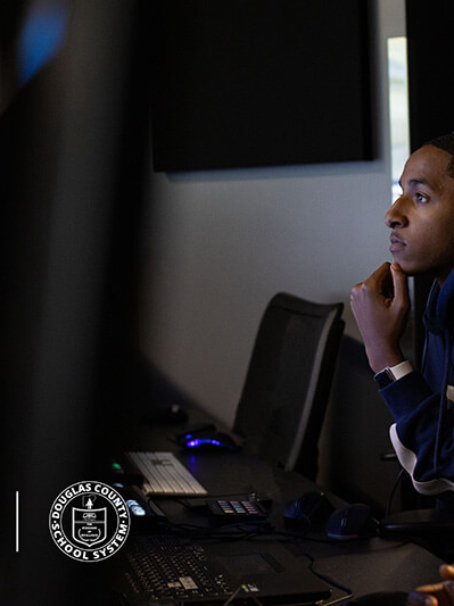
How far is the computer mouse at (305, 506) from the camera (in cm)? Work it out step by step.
Opposite edges: (286, 509), (333, 508)
Real size: about 7.0 cm
Size in pixels = sqrt((333 - 286)^2 + (509 - 508)^2) = 47 px
Focal length: about 920 px
Distance = focal length * real size / size in pixels = 920 * 7.0 / 47 = 137.0 cm
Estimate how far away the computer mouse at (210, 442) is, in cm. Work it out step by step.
Opposite edges: (181, 442), (238, 444)
Real size: about 11.7 cm
Size in pixels = sqrt((238 - 181)^2 + (444 - 442)^2) = 57 px
Distance = focal length * real size / size in pixels = 920 * 11.7 / 57 = 188.8 cm
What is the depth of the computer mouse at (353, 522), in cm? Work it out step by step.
Opposite edges: (326, 523), (376, 523)
Real size: about 7.0 cm
Size in pixels = 376 - 326 = 50 px
Distance = focal length * real size / size in pixels = 920 * 7.0 / 50 = 128.8 cm
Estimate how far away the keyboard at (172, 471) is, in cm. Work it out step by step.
Opposite edges: (126, 455), (207, 493)
Real size: about 15.8 cm
Size in pixels = sqrt((207 - 126)^2 + (493 - 455)^2) = 89 px
Distance = focal length * real size / size in pixels = 920 * 15.8 / 89 = 163.3 cm
